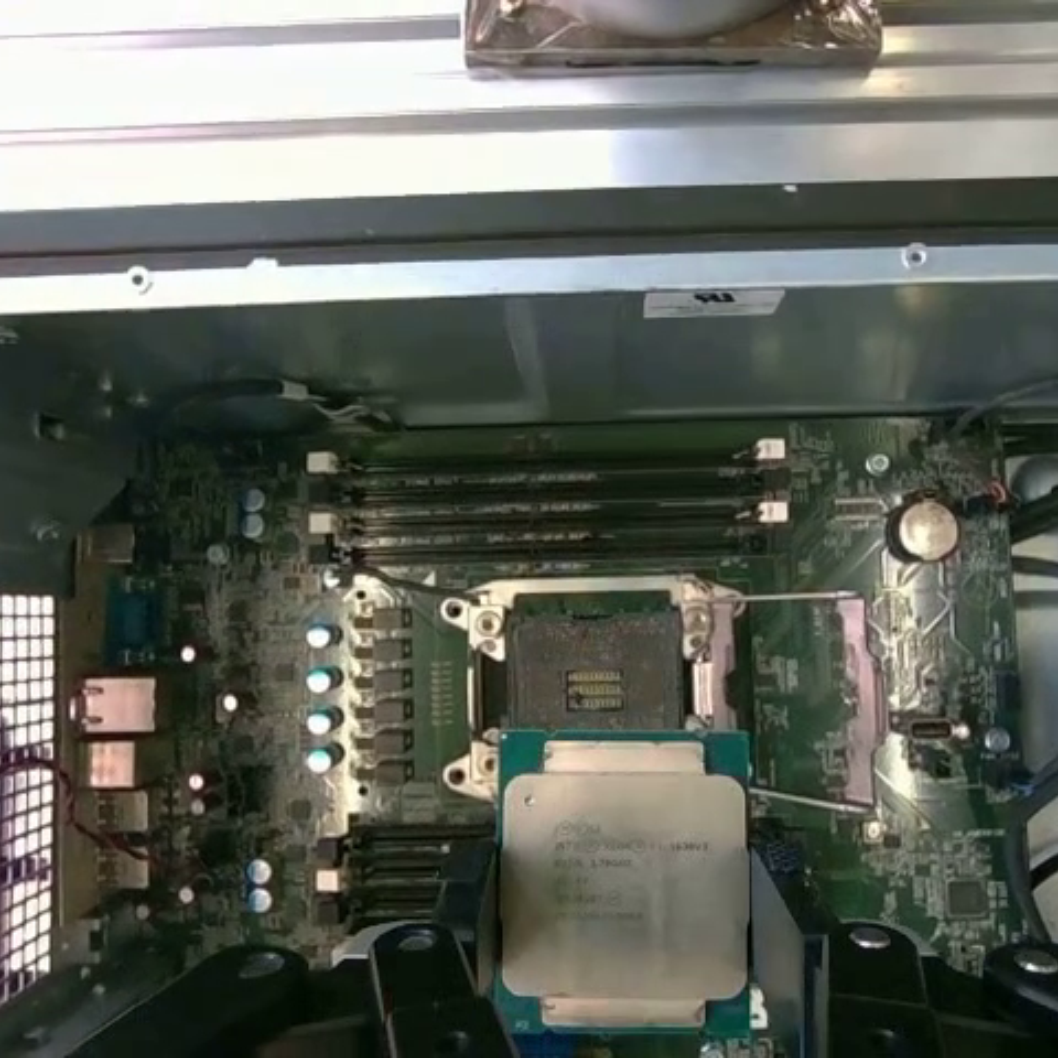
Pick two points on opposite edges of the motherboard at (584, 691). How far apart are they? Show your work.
Physical span ≈ 30.2 cm
Edge pixels: (80, 686), (1017, 696)
Span in the image = sqrt((1017 - 80)^2 + (696 - 686)^2) = 937 px
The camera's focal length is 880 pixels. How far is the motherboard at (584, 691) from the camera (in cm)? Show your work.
Distance from the camera = focal length * physical span / span in the image = 880 * 30.2 / 937 = 28.4 cm
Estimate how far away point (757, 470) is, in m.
0.290
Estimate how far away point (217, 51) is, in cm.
32.9
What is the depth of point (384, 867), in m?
0.289
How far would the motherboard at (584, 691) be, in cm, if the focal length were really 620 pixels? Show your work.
Distance from the camera = focal length * physical span / span in the image = 620 * 30.2 / 937 = 20.0 cm
